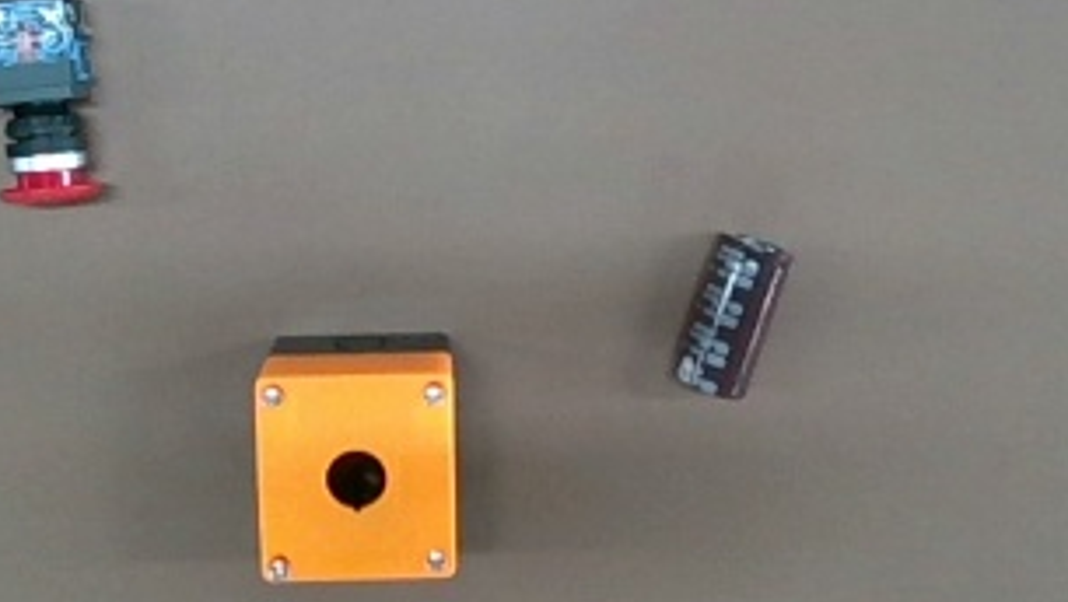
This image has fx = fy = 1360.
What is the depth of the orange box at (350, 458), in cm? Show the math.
Actual span: about 7.1 cm
Opposite edges: (256, 460), (452, 456)
Span in the image = sqrt((452 - 256)^2 + (460 - 456)^2) = 196 px
Depth = focal length * actual span / span in the image = 1360 * 7.1 / 196 = 49.3 cm
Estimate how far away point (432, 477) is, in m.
0.494
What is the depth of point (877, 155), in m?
0.548
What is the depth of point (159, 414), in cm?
55.4
